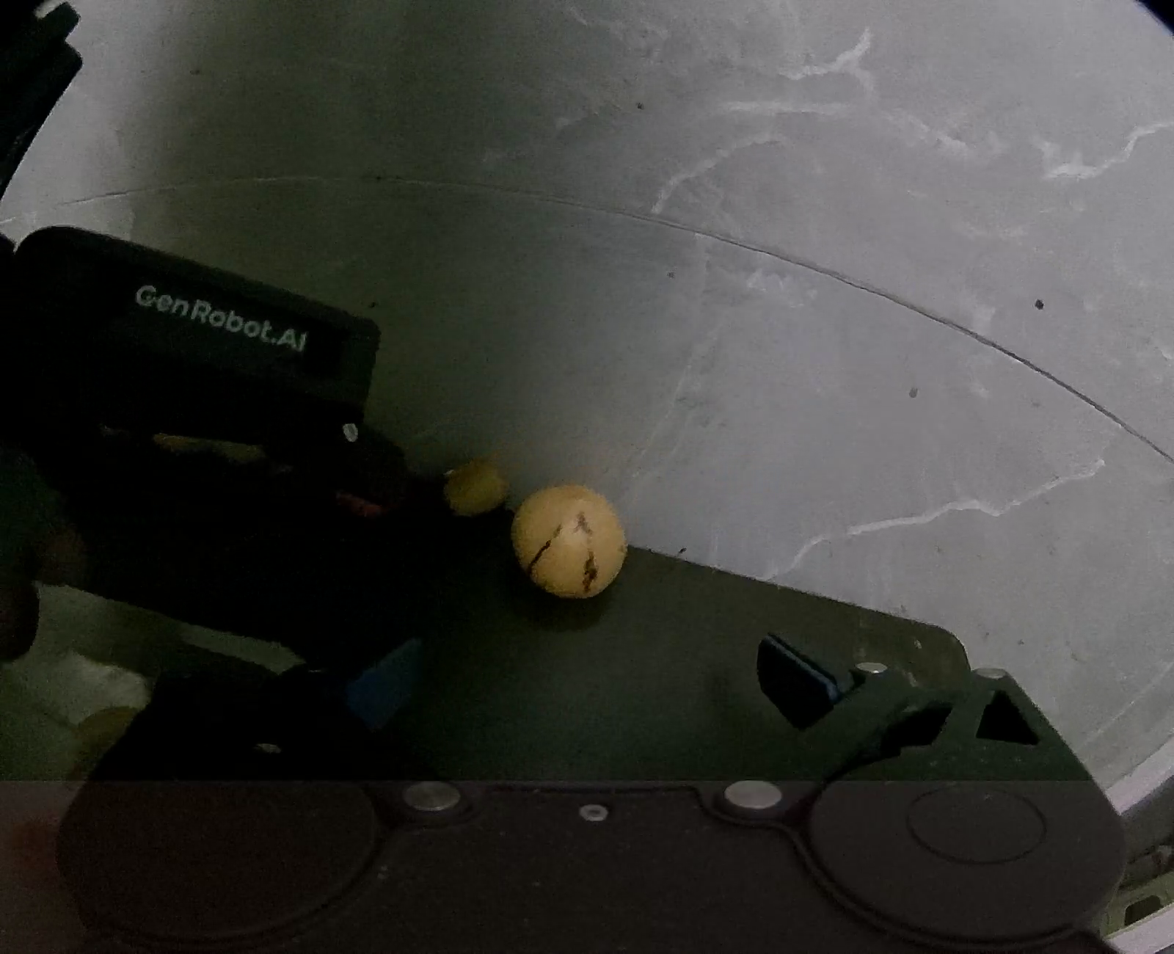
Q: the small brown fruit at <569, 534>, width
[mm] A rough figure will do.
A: 39 millimetres
